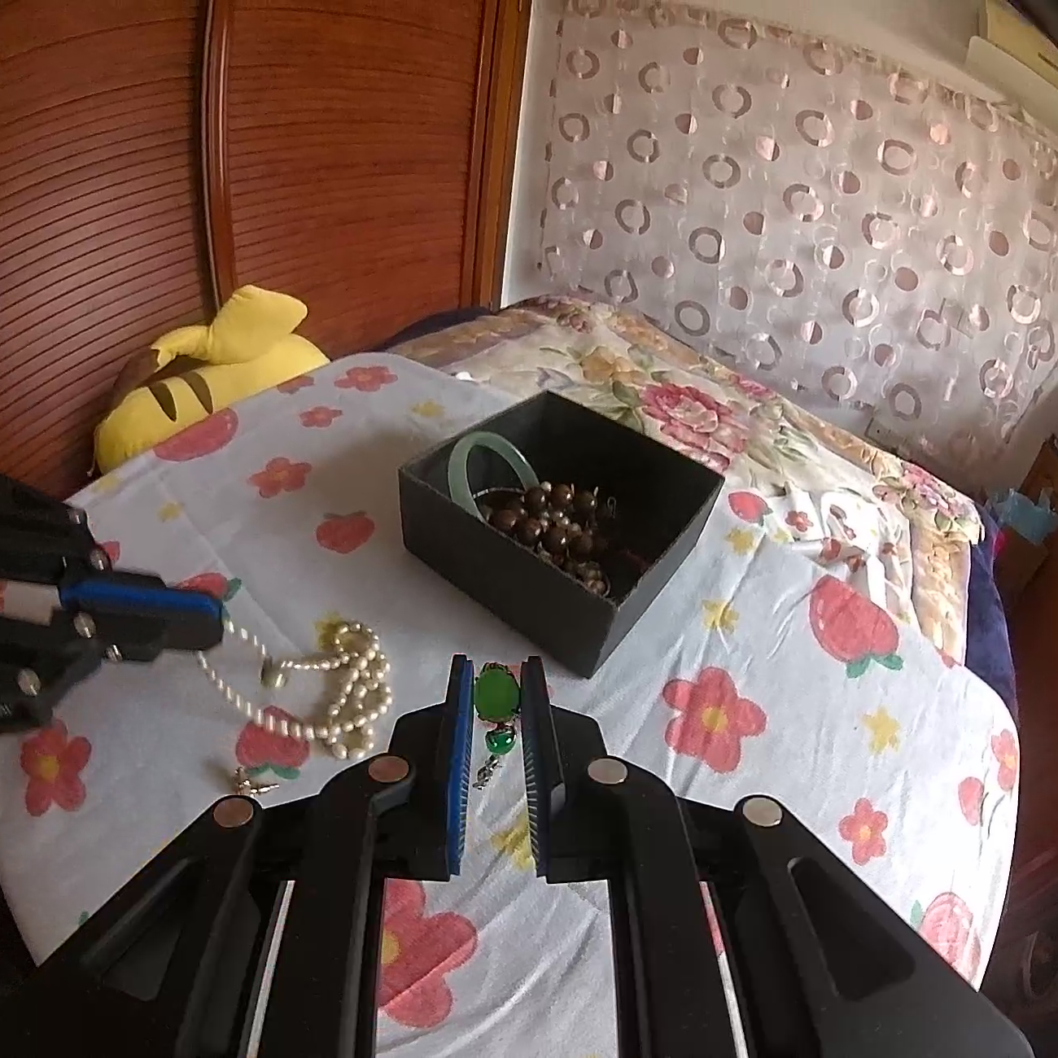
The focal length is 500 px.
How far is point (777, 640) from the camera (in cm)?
25.3
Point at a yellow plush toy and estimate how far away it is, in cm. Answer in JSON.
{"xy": [252, 351], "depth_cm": 62.8}
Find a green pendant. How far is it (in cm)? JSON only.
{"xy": [496, 696], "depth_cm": 11.3}
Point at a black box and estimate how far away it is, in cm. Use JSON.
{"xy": [663, 494], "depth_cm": 28.1}
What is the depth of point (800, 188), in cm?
119.0
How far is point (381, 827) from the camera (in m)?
0.069
